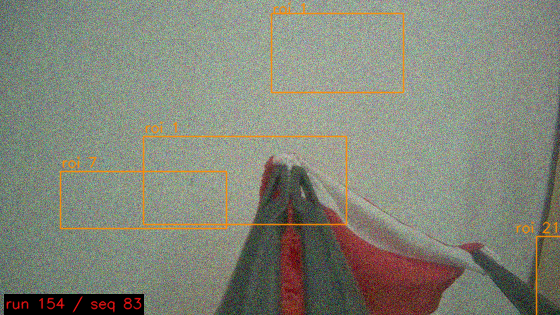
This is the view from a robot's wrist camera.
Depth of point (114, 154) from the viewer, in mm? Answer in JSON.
{"value_mm": 230}
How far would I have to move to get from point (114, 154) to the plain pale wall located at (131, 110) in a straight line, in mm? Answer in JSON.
{"value_mm": 54}
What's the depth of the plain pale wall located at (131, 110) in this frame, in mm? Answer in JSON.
{"value_mm": 237}
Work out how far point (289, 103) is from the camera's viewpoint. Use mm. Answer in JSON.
{"value_mm": 327}
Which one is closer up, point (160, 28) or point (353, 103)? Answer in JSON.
{"value": "point (160, 28)"}
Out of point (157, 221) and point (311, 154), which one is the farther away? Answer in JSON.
{"value": "point (311, 154)"}
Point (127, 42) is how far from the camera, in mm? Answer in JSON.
{"value_mm": 234}
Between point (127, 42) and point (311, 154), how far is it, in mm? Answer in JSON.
{"value_mm": 280}
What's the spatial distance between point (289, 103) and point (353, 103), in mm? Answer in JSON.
{"value_mm": 170}
